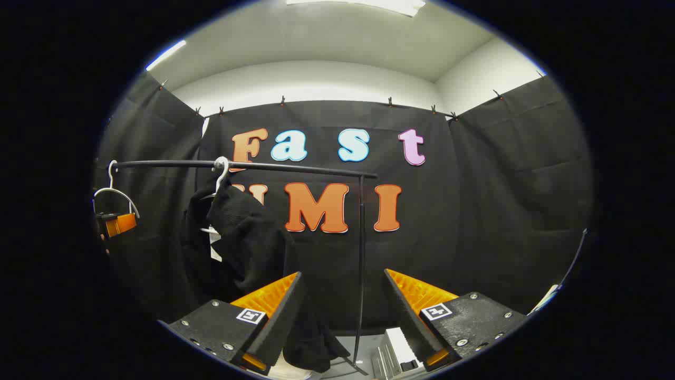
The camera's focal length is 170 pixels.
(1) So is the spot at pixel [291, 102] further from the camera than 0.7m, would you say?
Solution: Yep.
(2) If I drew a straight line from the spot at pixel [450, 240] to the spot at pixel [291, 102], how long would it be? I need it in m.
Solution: 1.752
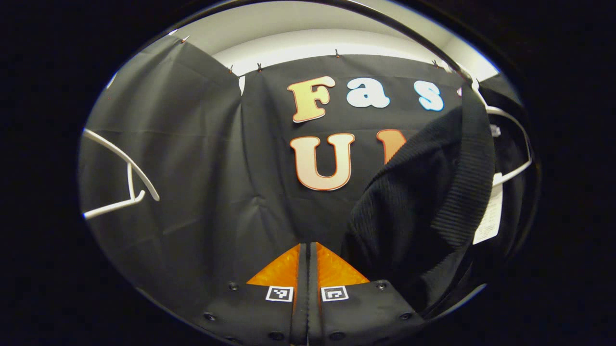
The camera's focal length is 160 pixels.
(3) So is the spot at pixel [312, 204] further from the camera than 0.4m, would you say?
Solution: Yep.
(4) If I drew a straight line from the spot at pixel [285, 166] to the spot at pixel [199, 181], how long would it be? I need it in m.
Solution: 0.502
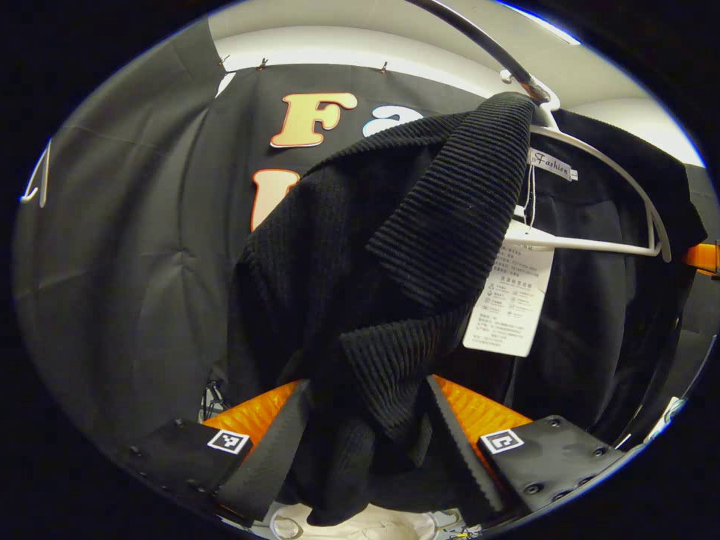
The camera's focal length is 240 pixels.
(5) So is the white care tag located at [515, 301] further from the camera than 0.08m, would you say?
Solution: Yep.
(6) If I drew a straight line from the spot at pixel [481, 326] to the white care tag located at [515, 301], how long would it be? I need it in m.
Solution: 0.028
